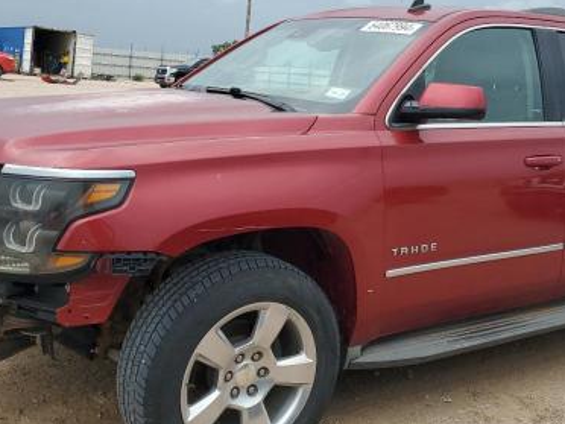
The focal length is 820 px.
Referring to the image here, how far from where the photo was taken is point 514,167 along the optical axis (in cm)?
368

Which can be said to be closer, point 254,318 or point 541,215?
point 254,318

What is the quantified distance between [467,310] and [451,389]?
53cm

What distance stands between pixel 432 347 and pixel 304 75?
135cm

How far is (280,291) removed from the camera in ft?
9.87

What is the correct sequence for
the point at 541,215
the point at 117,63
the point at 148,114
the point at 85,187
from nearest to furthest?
the point at 85,187, the point at 148,114, the point at 541,215, the point at 117,63

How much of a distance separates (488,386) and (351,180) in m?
1.60

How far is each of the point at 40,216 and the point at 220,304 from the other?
668 millimetres

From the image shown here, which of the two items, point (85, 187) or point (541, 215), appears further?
point (541, 215)

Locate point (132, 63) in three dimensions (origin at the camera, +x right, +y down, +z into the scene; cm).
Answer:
(-960, -958, 5311)

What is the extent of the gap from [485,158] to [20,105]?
6.58 ft

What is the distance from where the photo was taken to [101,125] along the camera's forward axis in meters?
2.95

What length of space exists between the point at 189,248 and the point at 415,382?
1.78m

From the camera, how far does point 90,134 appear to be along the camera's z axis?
9.29 feet

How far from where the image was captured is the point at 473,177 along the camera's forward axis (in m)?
3.52

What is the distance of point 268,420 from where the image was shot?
312cm

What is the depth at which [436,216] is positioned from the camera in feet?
11.2

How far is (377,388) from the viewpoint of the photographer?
4.08m

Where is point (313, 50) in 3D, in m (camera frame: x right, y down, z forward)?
(0.15, -0.78, 3.96)

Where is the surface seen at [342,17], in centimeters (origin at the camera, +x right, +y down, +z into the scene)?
(31, -100, 418)

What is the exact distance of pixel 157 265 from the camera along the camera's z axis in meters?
2.92

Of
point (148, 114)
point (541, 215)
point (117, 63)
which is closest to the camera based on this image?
point (148, 114)

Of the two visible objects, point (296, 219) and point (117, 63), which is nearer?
point (296, 219)
